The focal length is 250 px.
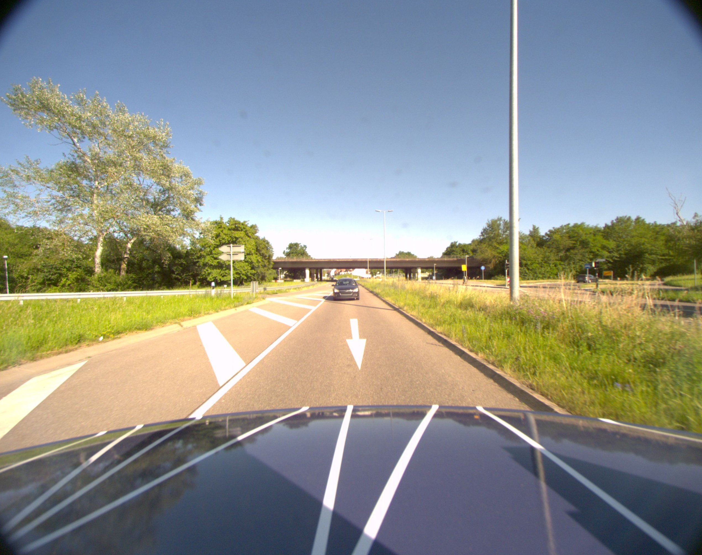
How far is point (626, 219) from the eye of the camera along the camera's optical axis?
59264 mm

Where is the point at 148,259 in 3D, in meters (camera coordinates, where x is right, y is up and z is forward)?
(-28.84, 2.56, 35.71)

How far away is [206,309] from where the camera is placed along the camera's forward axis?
11.1 metres

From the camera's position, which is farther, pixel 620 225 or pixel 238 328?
pixel 620 225

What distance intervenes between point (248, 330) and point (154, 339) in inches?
97.9

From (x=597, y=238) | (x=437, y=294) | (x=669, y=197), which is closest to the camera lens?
(x=437, y=294)

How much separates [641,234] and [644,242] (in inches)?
85.8

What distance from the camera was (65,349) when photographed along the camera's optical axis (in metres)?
5.49

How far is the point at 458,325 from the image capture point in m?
6.40

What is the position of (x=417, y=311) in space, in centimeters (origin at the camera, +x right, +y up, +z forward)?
(250, -127, 947)

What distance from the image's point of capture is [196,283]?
47141mm

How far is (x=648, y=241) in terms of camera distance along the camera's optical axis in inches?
2284

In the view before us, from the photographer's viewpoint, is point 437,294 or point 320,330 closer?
point 320,330

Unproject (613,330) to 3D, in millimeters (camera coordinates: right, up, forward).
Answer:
(3878, -787, 3733)

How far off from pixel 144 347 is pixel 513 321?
30.8ft

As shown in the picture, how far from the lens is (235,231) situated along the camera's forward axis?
35.5 m

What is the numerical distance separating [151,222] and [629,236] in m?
93.0

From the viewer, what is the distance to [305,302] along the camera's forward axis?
16713 mm

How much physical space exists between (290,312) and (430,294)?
6866 millimetres

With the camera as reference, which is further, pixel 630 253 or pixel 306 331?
pixel 630 253

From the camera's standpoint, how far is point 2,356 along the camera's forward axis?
15.4 ft

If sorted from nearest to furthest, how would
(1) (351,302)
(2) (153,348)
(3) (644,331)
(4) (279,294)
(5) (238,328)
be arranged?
1. (3) (644,331)
2. (2) (153,348)
3. (5) (238,328)
4. (1) (351,302)
5. (4) (279,294)

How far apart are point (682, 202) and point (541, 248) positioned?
117 ft
